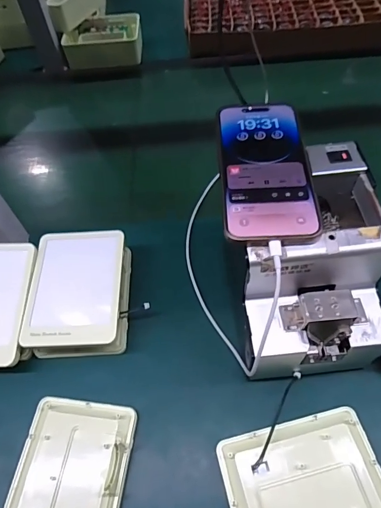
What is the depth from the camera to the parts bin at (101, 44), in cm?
74.8
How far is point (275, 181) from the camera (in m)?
0.336
